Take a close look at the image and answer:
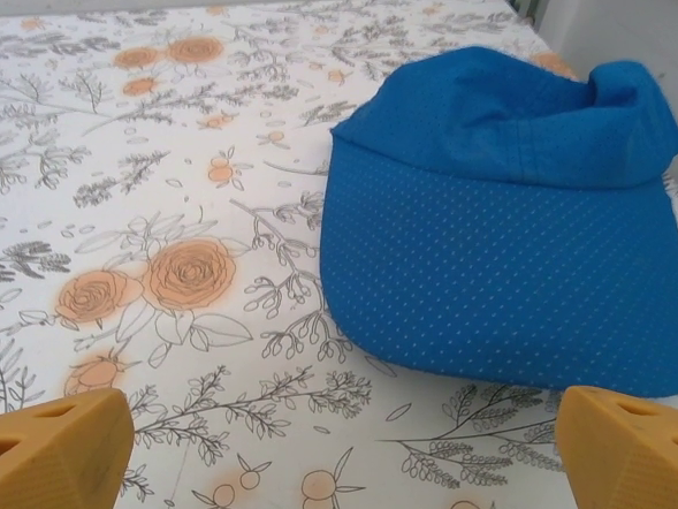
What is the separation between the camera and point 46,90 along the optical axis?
28.9 cm

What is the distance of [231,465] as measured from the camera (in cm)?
15.2

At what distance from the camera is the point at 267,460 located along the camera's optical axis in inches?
6.05

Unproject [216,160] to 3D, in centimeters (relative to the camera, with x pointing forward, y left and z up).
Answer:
(24.9, 6.7, 5.2)

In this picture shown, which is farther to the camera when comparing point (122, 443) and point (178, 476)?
point (178, 476)

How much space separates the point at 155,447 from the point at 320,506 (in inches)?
2.33

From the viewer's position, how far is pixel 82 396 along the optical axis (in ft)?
0.285

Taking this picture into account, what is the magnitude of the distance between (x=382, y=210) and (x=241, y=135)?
0.118 meters

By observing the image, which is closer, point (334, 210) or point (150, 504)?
point (150, 504)

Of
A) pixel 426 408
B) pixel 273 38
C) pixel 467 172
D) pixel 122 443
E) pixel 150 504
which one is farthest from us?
pixel 273 38

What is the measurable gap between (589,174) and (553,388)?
90 millimetres

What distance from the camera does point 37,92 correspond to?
11.29 inches

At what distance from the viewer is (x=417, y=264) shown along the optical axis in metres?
0.171

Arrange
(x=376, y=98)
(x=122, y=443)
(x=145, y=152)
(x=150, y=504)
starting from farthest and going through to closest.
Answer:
(x=145, y=152)
(x=376, y=98)
(x=150, y=504)
(x=122, y=443)

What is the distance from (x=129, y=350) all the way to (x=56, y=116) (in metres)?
0.177

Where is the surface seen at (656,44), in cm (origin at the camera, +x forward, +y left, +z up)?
(34.7, -24.8, 16.4)

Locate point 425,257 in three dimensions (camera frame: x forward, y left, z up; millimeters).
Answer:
(171, -32, -1)

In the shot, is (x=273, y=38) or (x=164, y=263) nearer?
(x=164, y=263)

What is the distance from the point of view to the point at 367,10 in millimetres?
372

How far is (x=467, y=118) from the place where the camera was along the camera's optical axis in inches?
8.07

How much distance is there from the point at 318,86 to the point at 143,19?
0.170 m

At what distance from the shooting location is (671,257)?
0.179 metres
